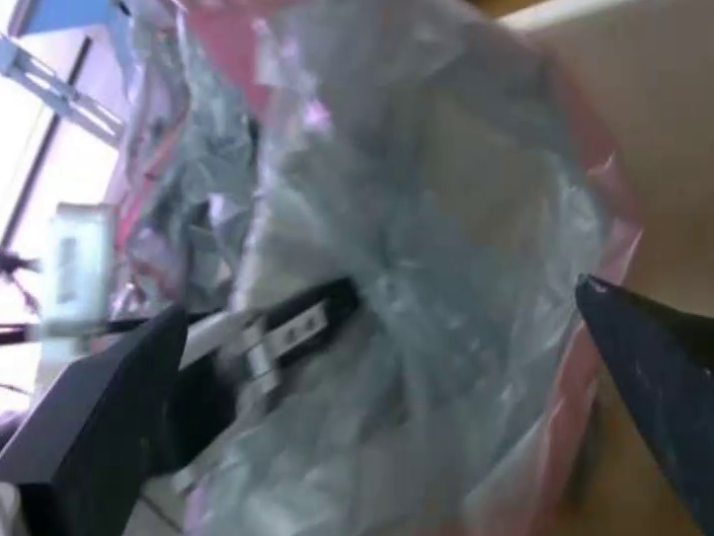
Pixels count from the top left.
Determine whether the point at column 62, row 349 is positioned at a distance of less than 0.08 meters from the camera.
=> No.
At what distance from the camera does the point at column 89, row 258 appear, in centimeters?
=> 19.6 centimeters.
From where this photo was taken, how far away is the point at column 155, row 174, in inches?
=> 37.1 inches.
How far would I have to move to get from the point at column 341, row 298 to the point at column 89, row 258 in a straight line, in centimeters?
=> 11.1 centimeters.
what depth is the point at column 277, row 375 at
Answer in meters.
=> 0.231 meters.
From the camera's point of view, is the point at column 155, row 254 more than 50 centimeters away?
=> Yes.
